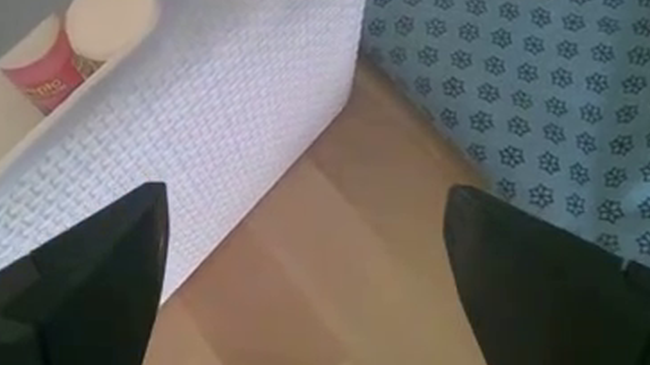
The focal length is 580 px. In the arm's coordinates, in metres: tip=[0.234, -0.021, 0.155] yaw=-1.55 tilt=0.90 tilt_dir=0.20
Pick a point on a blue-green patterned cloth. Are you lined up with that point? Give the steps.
Blue-green patterned cloth: at (597, 24)
Spot straight below the gripper: (362, 356)
Gap right in the picture ~ 0.122 m
Gap up in the picture ~ 0.138 m
Picture right, in the arm's axes = (cos(yaw), sin(yaw)) = (cos(-1.55), sin(-1.55)) = (0.021, -1.000)
Picture up, in the arm's axes = (-sin(yaw), cos(yaw)) = (1.000, 0.021)
Move = gap right * picture right + gap up * picture up = 0.122 * (0.021, -1.000) + 0.138 * (1.000, 0.021) = (0.141, -0.119) m
New position = tip + move = (0.234, -0.021) + (0.141, -0.119) = (0.375, -0.140) m
Distance to move = sqrt(0.141**2 + (-0.119)**2) = 0.185 m
Lined up (within 0.02 m)? 0.185 >= 0.02, so no
